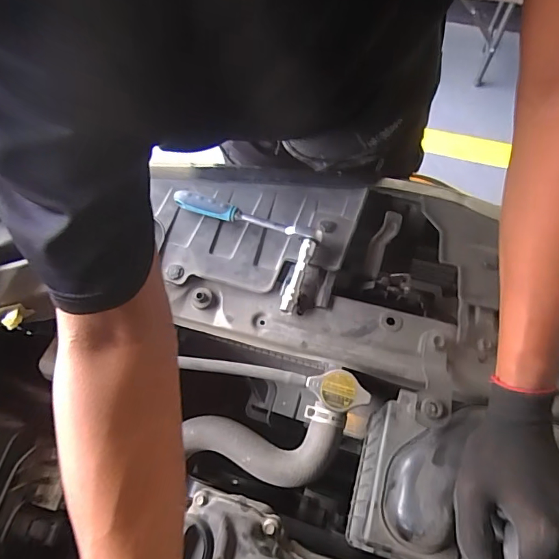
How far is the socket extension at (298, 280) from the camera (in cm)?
50.6
